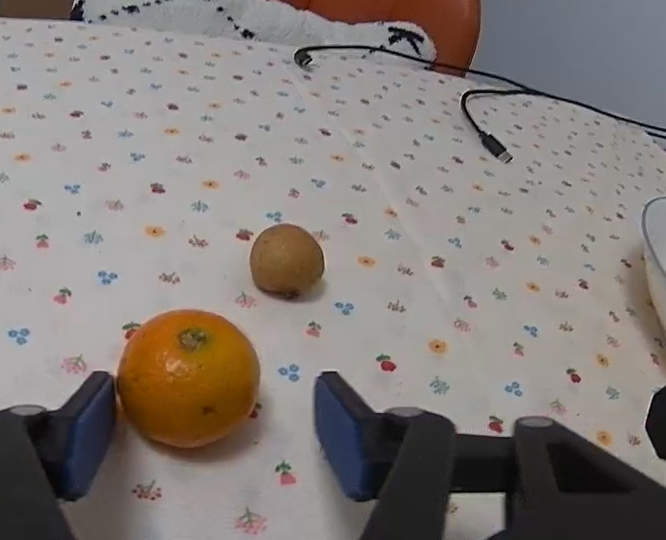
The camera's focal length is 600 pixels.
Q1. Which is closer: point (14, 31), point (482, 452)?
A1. point (482, 452)

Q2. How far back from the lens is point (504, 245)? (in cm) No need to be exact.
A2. 30 cm

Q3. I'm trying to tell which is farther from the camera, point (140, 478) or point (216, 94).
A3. point (216, 94)

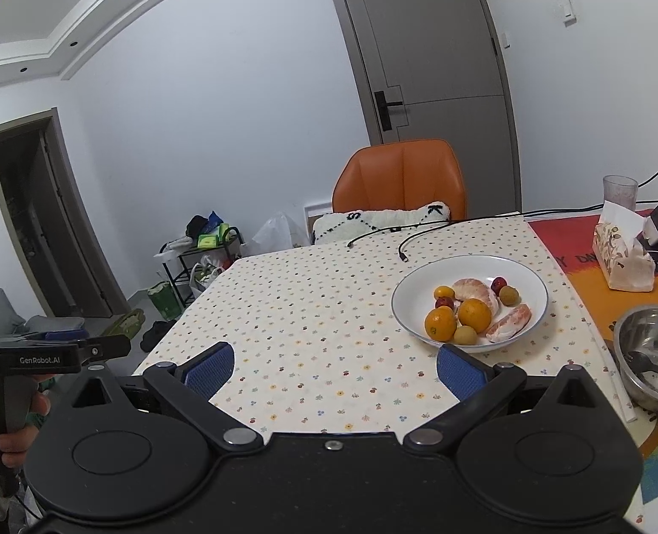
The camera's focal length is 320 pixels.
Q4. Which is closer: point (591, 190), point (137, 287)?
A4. point (591, 190)

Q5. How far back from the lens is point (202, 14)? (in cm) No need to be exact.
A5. 147 cm

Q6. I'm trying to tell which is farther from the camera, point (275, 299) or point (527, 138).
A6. point (527, 138)

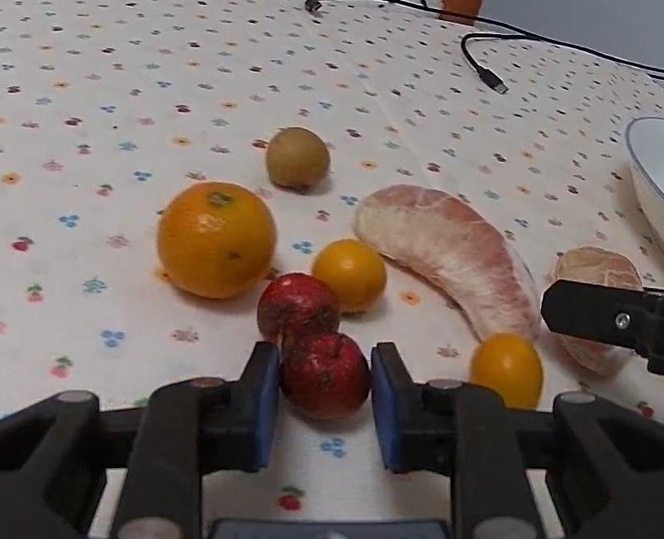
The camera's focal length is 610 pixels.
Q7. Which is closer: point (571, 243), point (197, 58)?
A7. point (571, 243)

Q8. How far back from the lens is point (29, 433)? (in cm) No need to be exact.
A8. 8 cm

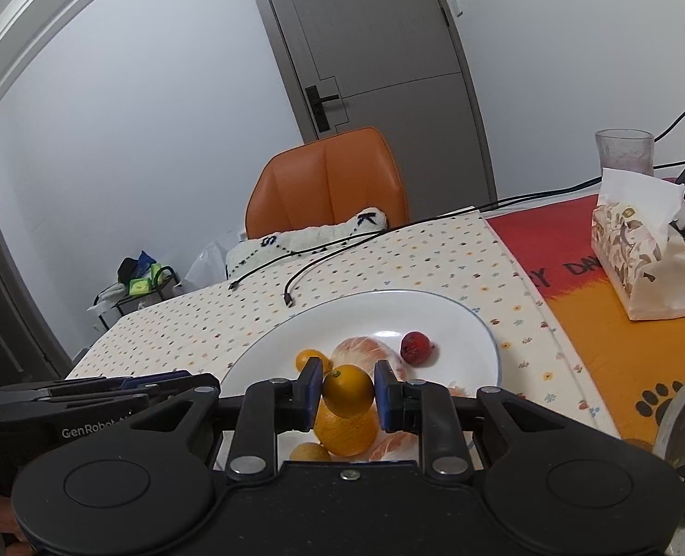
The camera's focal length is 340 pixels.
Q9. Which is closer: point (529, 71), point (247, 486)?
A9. point (247, 486)

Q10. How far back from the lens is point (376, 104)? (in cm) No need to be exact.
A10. 151 cm

